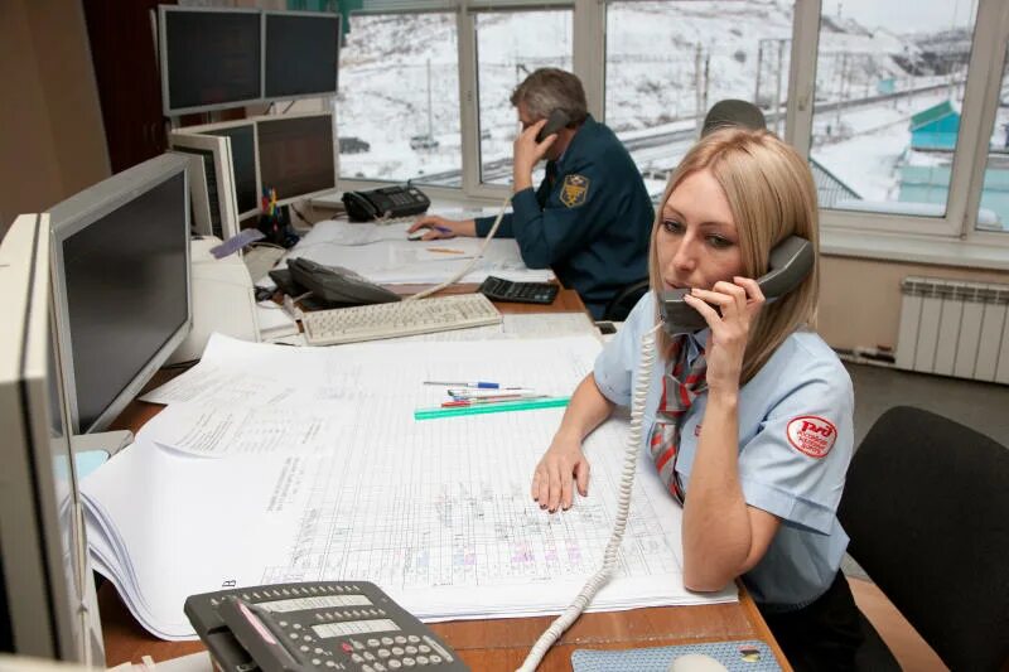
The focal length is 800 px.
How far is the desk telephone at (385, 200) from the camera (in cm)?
288.3
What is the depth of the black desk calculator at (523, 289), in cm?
196.8
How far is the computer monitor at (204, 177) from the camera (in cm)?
187.0
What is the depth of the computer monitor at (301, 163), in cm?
271.9
